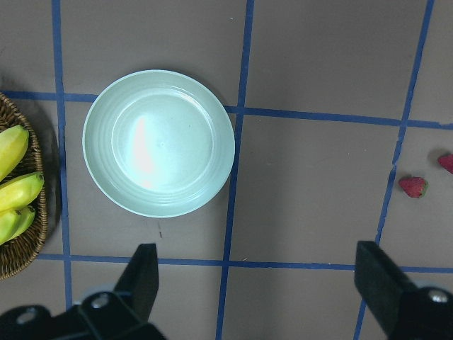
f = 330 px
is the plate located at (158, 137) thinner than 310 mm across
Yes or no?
yes
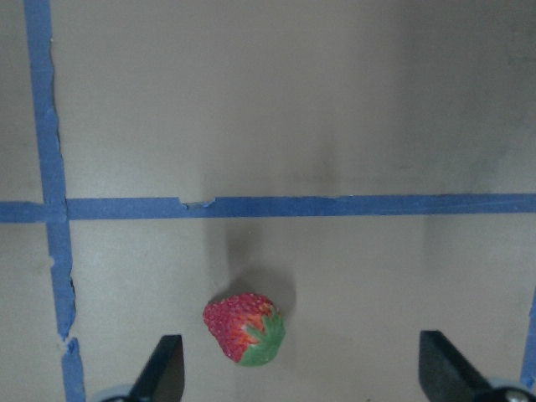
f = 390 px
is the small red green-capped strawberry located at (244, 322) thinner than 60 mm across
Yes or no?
yes
